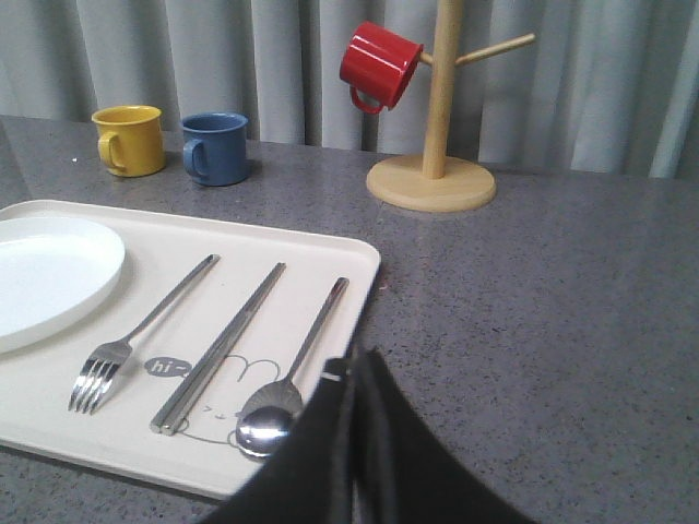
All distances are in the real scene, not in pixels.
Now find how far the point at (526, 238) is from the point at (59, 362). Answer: 0.40m
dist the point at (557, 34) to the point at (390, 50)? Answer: 0.21m
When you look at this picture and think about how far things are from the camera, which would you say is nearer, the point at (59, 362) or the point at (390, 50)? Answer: the point at (59, 362)
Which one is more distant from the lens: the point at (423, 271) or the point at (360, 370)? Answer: the point at (423, 271)
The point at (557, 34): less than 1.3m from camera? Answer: yes
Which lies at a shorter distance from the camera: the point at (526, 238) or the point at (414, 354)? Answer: the point at (414, 354)
